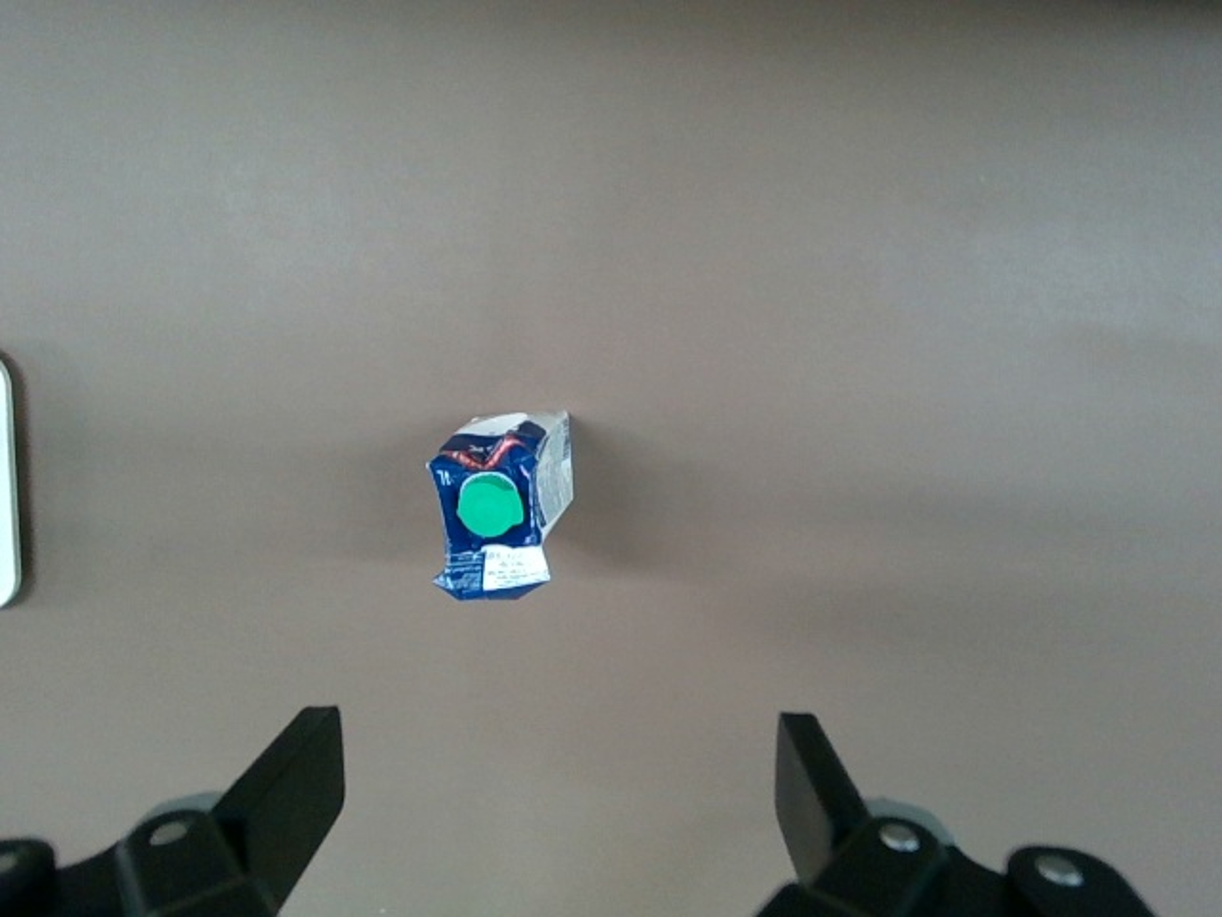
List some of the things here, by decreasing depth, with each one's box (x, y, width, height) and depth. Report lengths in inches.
- white plastic object: [0, 363, 21, 245], 23.4 in
- blue and white carton: [428, 411, 145, 189], 14.9 in

